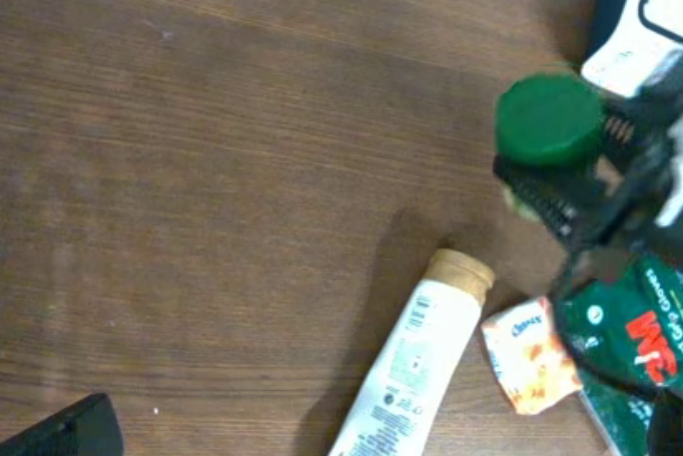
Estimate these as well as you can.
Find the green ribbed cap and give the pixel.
[551, 120]
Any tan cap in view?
Yes.
